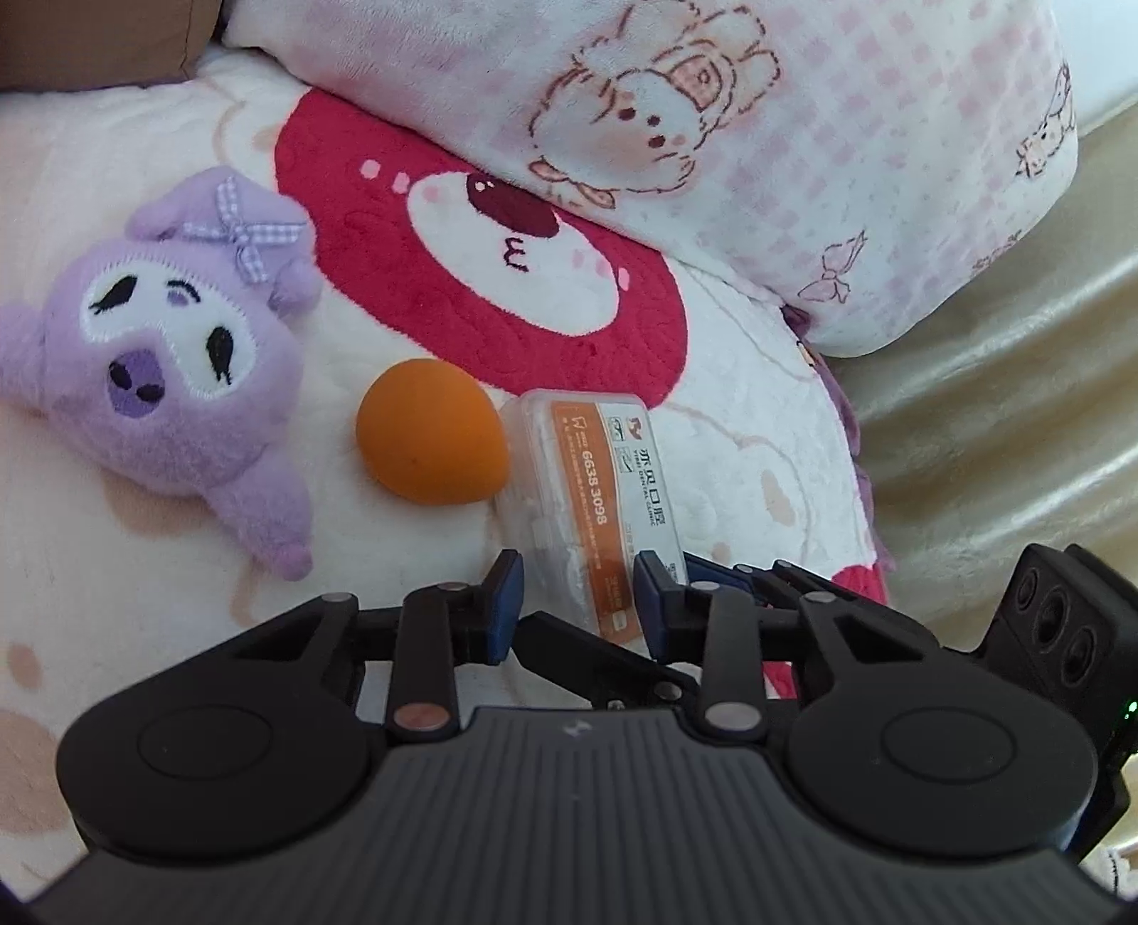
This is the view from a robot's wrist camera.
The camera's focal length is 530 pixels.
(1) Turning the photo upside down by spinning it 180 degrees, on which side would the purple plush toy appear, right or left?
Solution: right
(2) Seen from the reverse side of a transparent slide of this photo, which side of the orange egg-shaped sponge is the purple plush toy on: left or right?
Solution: right
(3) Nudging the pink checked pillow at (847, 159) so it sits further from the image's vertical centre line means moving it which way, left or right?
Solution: right
